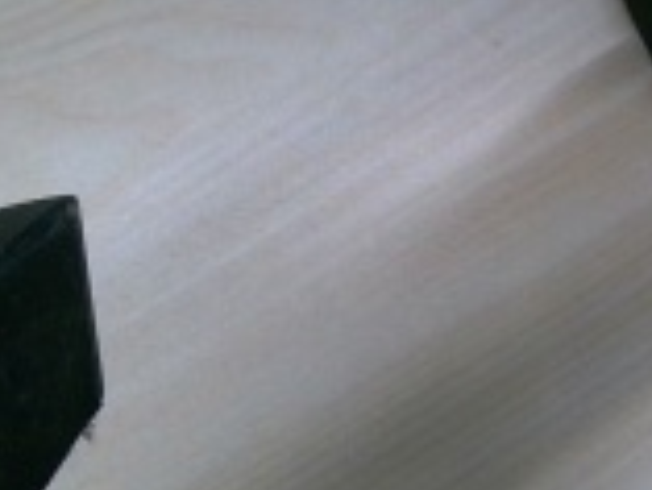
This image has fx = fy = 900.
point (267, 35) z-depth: 0.20m
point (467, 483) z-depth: 0.17m
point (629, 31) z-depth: 0.20m
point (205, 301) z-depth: 0.18m
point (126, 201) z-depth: 0.19m
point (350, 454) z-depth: 0.17m
